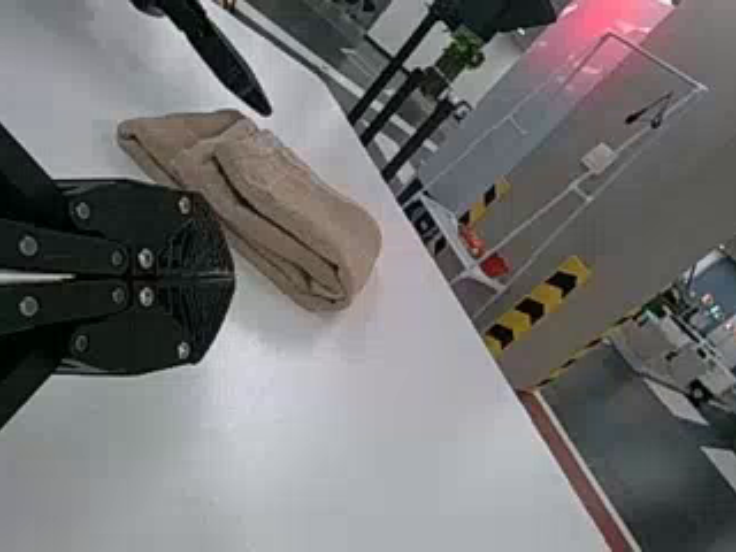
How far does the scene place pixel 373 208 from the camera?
69.2 centimetres

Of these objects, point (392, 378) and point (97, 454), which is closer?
point (97, 454)

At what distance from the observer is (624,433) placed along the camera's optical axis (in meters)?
3.80

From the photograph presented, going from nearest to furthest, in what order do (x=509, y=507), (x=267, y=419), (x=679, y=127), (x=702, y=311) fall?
1. (x=267, y=419)
2. (x=509, y=507)
3. (x=679, y=127)
4. (x=702, y=311)

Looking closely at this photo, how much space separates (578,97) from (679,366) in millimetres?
6434

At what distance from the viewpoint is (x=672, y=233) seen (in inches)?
85.79

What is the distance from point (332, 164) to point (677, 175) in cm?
180.6

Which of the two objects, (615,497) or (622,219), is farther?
(615,497)

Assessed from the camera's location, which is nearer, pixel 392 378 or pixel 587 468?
pixel 392 378

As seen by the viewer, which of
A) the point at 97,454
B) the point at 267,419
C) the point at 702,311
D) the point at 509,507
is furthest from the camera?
the point at 702,311

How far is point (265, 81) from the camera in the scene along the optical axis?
77.9 centimetres

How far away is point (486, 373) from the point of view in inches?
21.77

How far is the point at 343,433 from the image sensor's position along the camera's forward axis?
1.096 ft

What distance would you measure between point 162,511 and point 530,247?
2.27m

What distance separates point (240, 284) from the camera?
376mm

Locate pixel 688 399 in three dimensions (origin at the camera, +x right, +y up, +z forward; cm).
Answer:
(485.4, -186.5, 720.7)

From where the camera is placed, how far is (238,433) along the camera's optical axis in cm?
28.0

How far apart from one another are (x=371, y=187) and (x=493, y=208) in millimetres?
1913

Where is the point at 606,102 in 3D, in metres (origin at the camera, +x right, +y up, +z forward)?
(1.103, 0.805, 2.231)

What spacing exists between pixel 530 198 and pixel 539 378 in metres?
1.07

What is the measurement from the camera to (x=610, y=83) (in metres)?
2.24

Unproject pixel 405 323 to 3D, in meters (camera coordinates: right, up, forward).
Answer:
(0.039, -0.048, 0.510)

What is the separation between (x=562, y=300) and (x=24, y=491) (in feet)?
7.34
